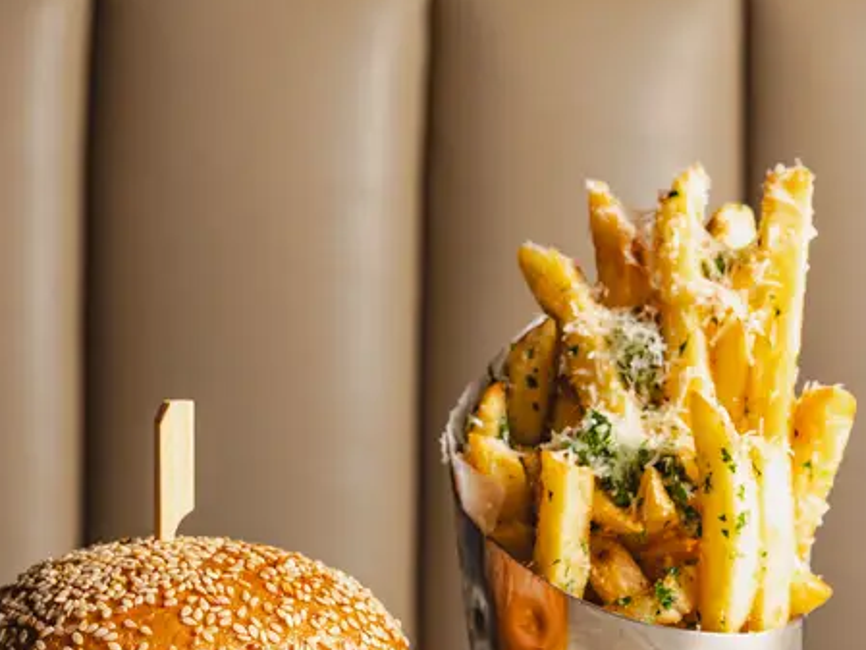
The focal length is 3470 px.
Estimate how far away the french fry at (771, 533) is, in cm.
77.8
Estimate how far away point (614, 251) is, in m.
0.810
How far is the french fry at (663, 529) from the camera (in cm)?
78.4
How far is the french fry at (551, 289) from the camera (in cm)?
80.0
